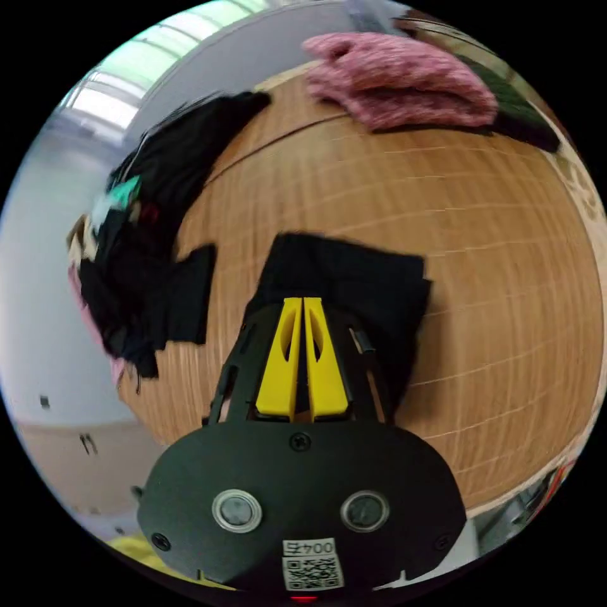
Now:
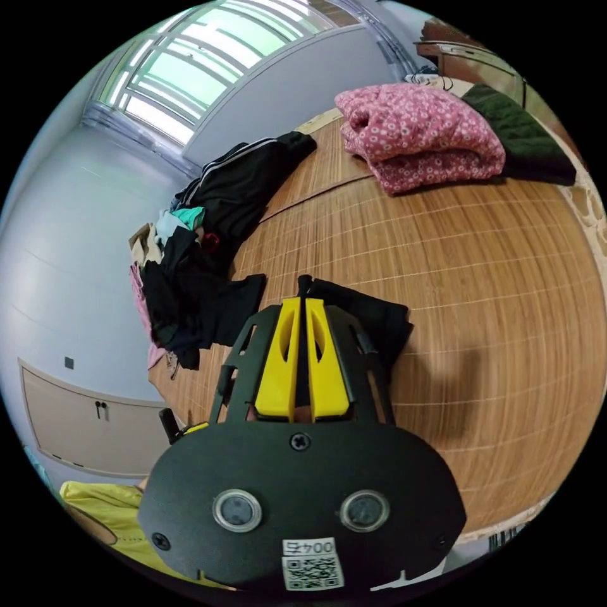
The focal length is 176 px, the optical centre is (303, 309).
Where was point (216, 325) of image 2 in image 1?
[166, 320]
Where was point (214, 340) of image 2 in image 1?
[167, 338]
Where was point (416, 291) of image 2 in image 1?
[421, 233]
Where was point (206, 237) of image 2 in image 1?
[143, 213]
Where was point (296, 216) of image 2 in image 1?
[250, 167]
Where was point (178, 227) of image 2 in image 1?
[111, 210]
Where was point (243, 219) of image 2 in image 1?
[186, 184]
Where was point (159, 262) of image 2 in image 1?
[93, 256]
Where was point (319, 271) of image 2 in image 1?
[286, 222]
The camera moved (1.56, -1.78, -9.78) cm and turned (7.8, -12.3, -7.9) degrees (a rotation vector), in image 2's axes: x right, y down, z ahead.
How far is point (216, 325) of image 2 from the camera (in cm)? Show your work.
In image 1: (166, 320)
Lens distortion: too large to triangulate
Depth ~ 52.6 cm
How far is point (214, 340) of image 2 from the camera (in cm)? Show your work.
In image 1: (167, 338)
Lens distortion: too large to triangulate
Depth ~ 53.0 cm
